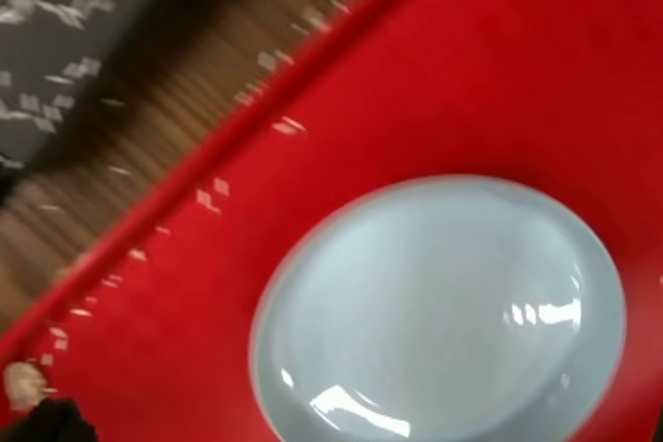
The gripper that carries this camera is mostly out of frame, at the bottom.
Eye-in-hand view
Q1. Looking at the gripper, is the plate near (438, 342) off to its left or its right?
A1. Pretty sure it's right.

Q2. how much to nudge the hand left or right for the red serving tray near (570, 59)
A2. Approximately 9 centimeters right.

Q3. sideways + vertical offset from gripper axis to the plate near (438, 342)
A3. Move 3 centimeters right and 12 centimeters down.

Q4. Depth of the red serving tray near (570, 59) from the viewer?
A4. Close to 26 centimeters.

